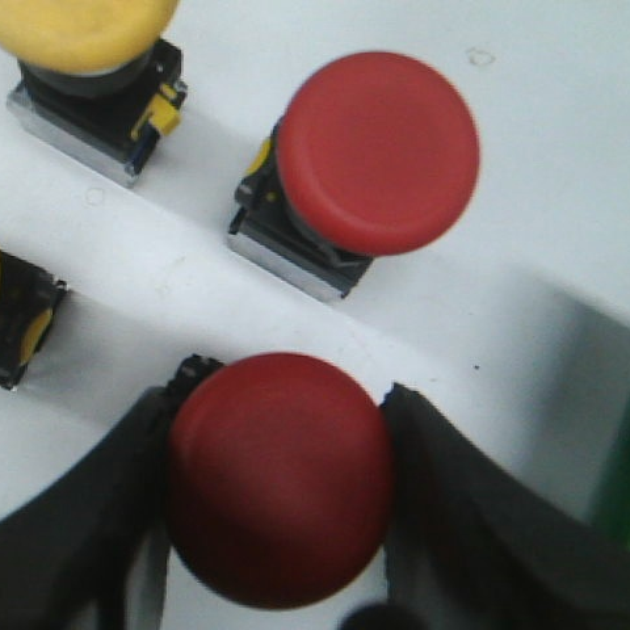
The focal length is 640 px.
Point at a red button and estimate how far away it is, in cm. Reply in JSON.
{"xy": [378, 145], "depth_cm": 11.7}
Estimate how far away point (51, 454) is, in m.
0.171
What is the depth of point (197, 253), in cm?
18.5
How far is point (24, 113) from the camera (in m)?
0.163
